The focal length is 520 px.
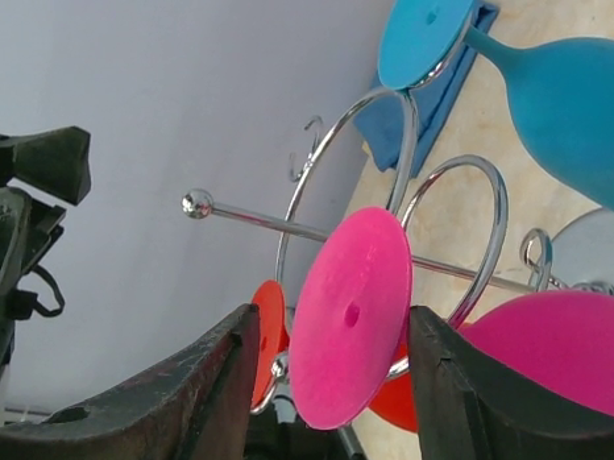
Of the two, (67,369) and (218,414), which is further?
(67,369)

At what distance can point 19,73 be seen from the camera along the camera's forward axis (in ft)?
2.29

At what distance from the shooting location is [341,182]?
2.843ft

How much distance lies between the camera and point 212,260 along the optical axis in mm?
866

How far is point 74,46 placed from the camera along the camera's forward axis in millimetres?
704

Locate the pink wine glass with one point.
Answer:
[598, 356]

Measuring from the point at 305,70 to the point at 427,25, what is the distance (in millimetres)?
585

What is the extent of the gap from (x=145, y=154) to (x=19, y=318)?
364 mm

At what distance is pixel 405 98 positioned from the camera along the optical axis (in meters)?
0.23

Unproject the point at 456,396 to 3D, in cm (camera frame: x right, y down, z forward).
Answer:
(2.5, 2.7, 8.3)

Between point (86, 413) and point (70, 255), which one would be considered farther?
point (70, 255)

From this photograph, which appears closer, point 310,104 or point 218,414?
point 218,414

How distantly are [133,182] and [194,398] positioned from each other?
0.75 metres

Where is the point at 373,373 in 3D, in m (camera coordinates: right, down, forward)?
(0.019, 0.040, 0.144)

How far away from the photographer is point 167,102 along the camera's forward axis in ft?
2.49

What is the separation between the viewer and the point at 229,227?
2.798 ft

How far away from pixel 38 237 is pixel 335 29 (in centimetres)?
55.4

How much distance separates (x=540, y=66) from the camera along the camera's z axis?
0.782 feet
